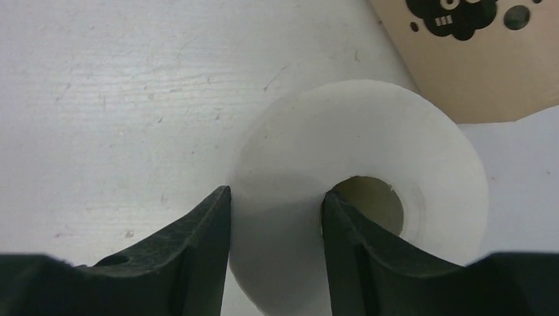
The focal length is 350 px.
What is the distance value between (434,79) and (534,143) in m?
0.131

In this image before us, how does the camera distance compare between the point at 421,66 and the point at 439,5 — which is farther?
the point at 421,66

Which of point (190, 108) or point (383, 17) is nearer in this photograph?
point (383, 17)

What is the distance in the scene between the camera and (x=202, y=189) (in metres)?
0.235

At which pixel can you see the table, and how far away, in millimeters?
(63,78), 216 millimeters

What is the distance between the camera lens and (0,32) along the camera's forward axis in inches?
8.24

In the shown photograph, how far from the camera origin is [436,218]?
0.466 feet

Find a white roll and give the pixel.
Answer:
(395,144)

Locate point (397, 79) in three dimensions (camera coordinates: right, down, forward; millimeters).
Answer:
(82, -55, 241)

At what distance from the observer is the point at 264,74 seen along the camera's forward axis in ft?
0.757

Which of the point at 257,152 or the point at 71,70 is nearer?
the point at 257,152

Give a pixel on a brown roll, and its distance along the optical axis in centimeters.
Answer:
[493,46], 15.5 centimeters

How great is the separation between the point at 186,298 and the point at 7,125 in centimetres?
20.7

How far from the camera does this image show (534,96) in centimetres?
15.7

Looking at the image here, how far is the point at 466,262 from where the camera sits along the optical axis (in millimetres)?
148

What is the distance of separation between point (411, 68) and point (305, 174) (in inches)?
4.46

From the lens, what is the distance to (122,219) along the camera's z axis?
23.1 cm

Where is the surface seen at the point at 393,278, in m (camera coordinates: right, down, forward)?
(0.018, 0.019, 0.056)

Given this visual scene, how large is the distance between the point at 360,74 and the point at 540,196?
17.2 cm

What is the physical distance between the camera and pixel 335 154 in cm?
13.7
